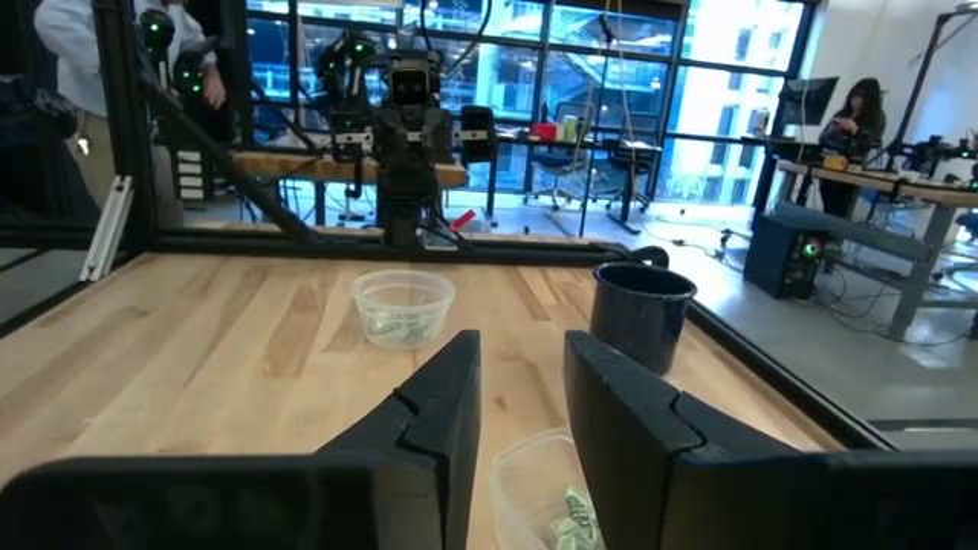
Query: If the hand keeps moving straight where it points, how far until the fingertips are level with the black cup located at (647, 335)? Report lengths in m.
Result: approx. 0.323 m
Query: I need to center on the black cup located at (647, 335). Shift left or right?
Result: right
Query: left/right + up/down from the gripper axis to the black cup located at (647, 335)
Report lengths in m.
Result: right 0.140 m / down 0.164 m
